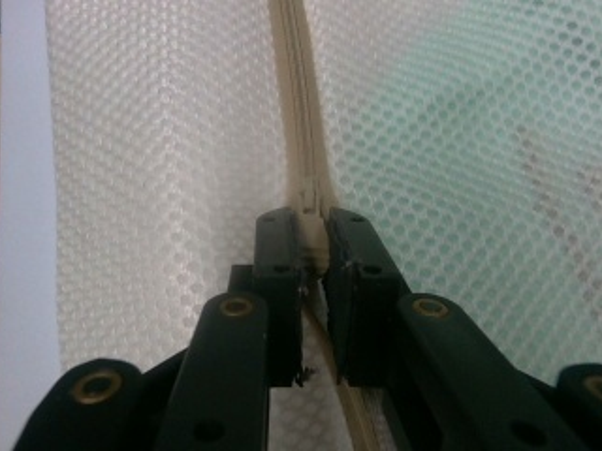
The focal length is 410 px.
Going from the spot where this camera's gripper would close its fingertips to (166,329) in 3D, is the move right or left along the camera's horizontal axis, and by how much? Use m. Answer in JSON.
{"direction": "left", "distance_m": 0.034}

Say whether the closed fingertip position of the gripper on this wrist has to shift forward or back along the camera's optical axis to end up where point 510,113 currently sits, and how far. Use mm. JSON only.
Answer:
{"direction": "forward", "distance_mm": 21}

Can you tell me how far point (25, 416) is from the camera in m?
0.109

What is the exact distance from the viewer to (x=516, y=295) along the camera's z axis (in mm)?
123

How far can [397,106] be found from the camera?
13.2 cm

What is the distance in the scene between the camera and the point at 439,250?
121 mm

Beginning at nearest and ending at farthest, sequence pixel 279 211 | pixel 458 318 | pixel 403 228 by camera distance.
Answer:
1. pixel 458 318
2. pixel 279 211
3. pixel 403 228

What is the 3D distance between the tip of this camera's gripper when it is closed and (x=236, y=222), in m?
0.019

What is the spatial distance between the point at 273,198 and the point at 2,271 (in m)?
0.086

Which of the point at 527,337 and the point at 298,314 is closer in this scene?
the point at 298,314

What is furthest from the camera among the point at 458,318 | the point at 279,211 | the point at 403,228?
the point at 403,228

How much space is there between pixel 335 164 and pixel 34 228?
0.094 meters

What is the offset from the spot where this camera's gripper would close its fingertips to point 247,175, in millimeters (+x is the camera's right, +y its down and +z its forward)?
(-15, -21, 4)

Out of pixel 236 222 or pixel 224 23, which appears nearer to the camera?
pixel 236 222

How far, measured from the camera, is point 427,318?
0.068 m

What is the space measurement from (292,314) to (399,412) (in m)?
0.024

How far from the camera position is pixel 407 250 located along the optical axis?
0.375ft

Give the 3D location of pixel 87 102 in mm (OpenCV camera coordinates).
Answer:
(-70, -41, 129)

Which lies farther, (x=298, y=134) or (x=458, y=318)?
(x=298, y=134)

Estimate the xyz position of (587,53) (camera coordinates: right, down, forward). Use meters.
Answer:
(0.089, -0.054, 0.134)

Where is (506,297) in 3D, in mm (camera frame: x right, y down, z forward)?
(59, 21, 123)

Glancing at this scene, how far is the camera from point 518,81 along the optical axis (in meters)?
0.135

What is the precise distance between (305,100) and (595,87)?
0.091 m

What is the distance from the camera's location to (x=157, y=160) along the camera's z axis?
0.124 metres

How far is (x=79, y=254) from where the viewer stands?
0.119 m

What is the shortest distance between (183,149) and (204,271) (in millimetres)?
39

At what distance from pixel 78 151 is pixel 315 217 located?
3.22 inches
